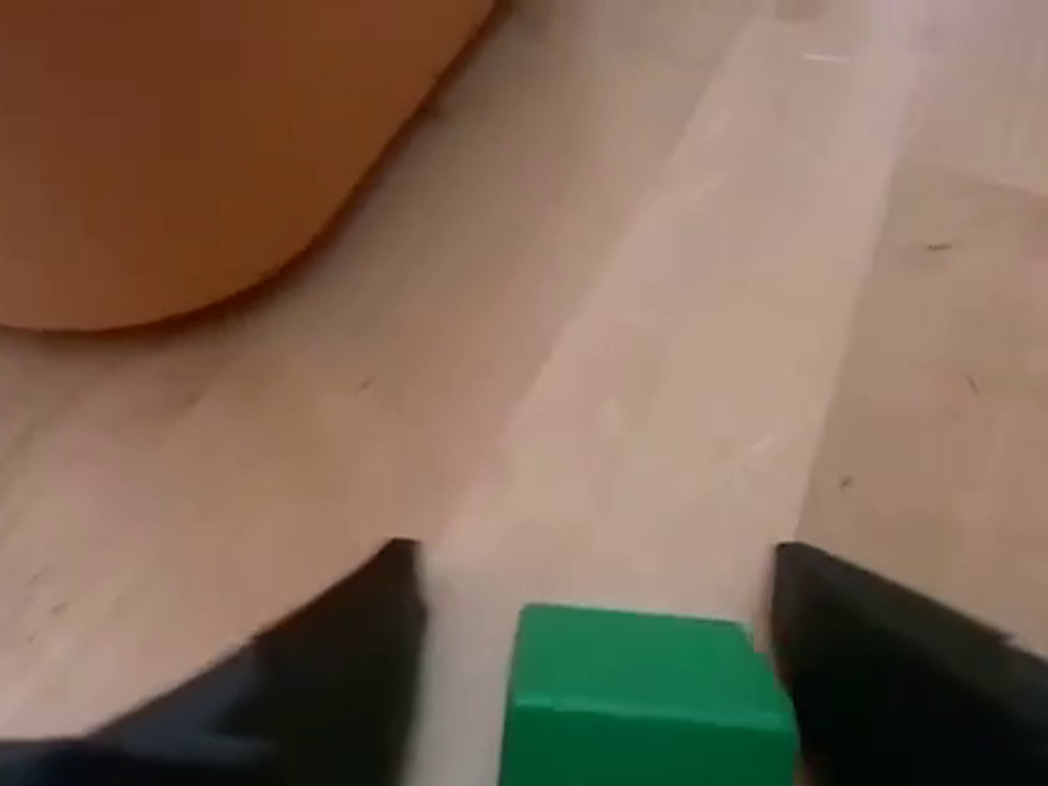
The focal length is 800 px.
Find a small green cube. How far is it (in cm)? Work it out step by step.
Location: (646, 742)
Endpoints: (504, 744), (794, 768)
Size in pixels = sqrt((794 - 504)^2 + (768 - 744)^2) = 291 px
Real size ≈ 2.4 cm
Depth = focal length * real size / size in pixels = 800 * 2.4 / 291 = 6.6 cm
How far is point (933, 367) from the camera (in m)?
0.113
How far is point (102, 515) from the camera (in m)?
0.089
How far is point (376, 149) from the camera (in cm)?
11.8
